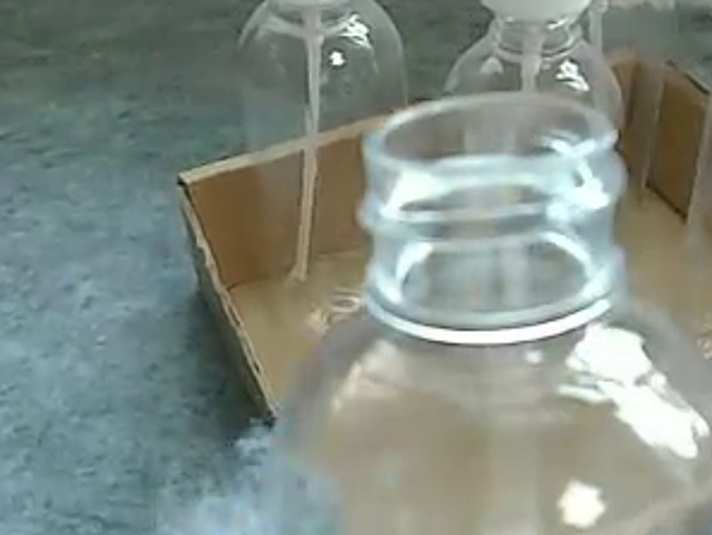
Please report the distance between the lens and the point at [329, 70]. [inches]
~10.1 inches

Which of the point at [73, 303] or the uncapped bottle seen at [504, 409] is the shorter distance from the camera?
the uncapped bottle seen at [504, 409]

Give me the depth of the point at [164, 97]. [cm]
~41.5 centimetres

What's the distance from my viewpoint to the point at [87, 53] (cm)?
~44.3 centimetres

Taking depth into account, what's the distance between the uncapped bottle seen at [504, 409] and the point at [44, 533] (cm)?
~19.6 centimetres

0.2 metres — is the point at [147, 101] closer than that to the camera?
nope

